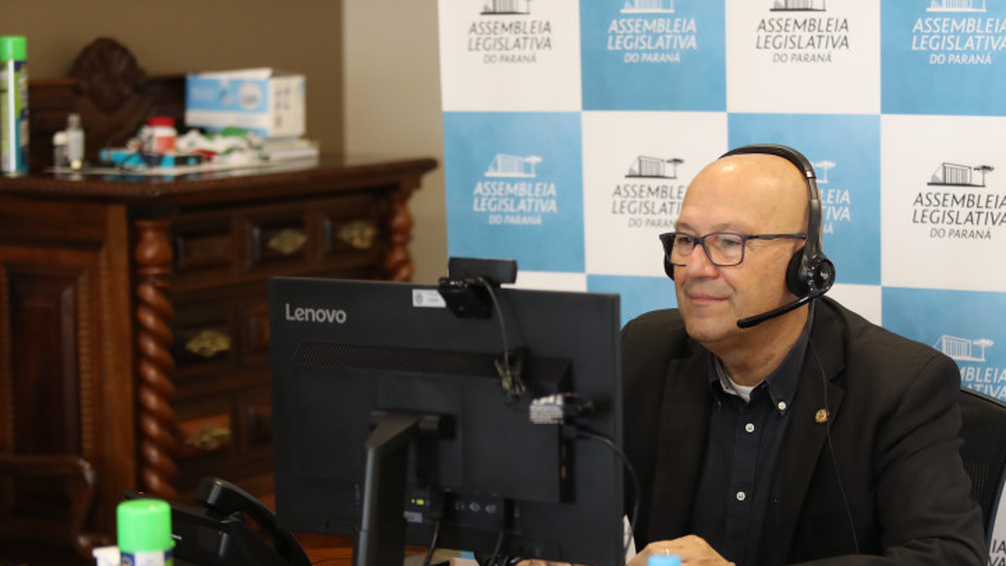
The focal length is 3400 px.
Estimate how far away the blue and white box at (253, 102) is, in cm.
700.0
